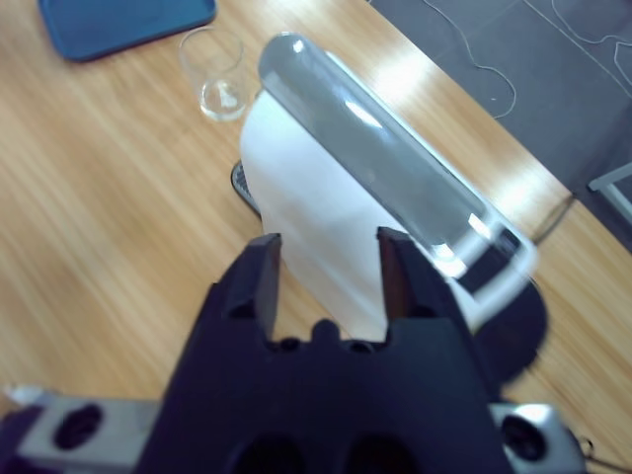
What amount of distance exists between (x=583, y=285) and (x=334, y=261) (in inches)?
17.22

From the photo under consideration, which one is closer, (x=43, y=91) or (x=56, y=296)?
(x=56, y=296)

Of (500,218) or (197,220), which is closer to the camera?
(500,218)

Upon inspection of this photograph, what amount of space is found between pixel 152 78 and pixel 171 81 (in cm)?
2.5

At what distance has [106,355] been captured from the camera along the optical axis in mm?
314

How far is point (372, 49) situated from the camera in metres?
0.486

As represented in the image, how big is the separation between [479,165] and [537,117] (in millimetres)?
1460

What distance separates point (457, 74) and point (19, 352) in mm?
1853

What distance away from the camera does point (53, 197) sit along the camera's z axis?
1.135 ft

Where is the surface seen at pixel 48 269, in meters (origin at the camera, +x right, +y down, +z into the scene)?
(-0.312, 0.020, 0.326)

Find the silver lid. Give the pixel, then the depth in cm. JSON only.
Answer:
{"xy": [375, 147], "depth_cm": 17.2}

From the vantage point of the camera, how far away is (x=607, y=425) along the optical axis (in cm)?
38.4

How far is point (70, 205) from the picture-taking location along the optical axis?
1.138 feet

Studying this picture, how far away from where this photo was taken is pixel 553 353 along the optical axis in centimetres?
39.7

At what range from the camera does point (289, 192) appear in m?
0.194

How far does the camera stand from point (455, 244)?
0.165m

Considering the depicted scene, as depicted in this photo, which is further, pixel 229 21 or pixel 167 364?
pixel 229 21

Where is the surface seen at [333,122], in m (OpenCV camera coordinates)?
(0.005, -0.075, 0.172)
